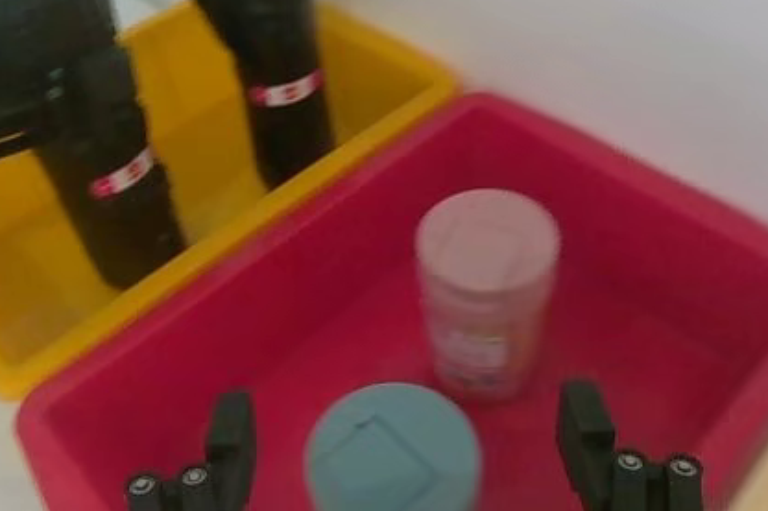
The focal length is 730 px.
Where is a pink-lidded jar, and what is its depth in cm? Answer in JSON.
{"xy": [488, 244], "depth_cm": 25.6}
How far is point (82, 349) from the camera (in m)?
0.25
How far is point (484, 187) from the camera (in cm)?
35.7
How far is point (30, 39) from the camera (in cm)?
23.7
